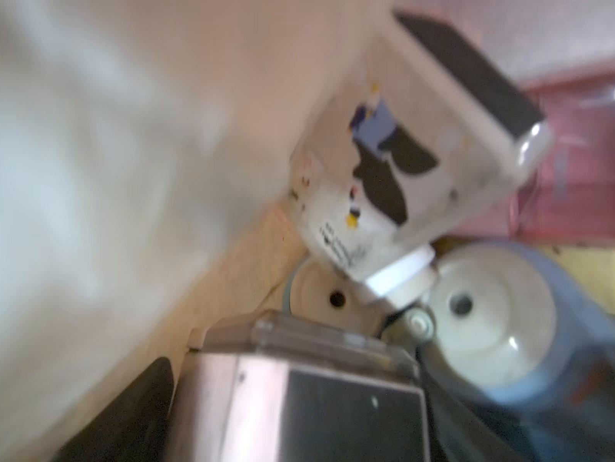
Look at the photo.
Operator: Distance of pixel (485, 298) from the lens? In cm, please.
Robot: Depth: 9.5cm.
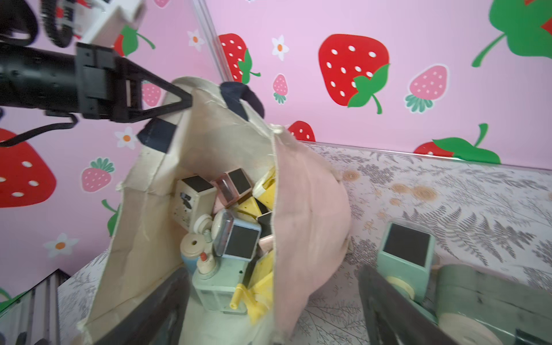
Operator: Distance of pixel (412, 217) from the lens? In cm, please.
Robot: Depth: 35.4cm.
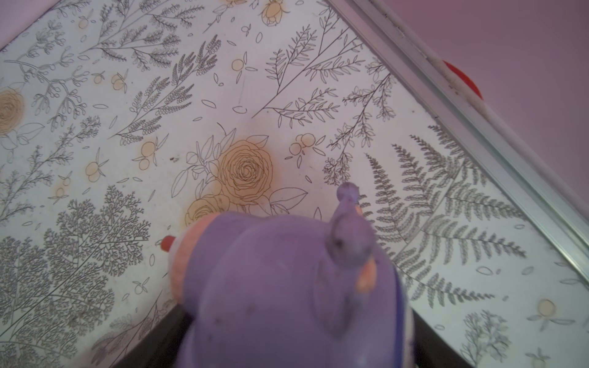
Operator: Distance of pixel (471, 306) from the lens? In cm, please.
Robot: Depth: 12.0cm.
